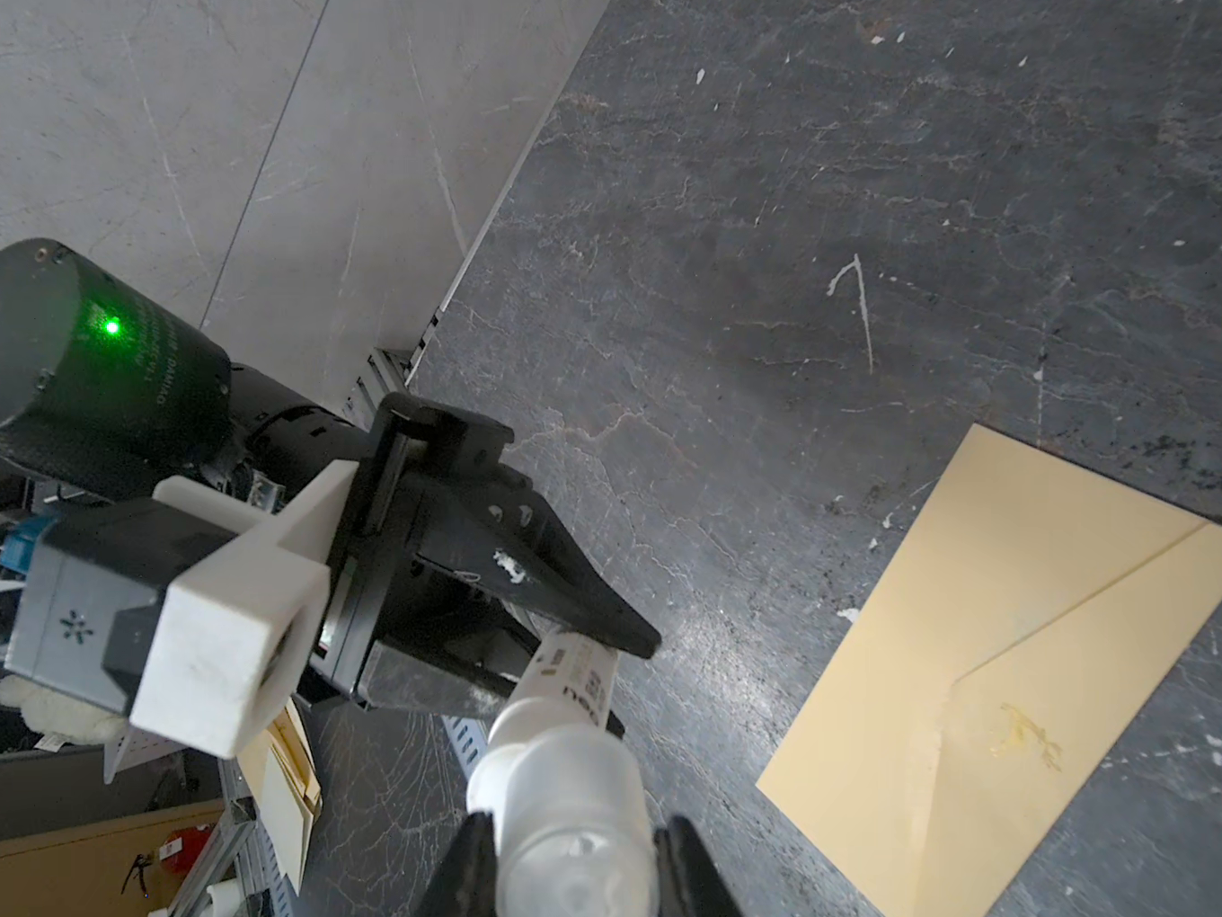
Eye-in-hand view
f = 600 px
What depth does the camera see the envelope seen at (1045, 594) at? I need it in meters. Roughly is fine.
0.28 meters

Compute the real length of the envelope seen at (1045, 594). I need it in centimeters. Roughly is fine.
22 centimeters

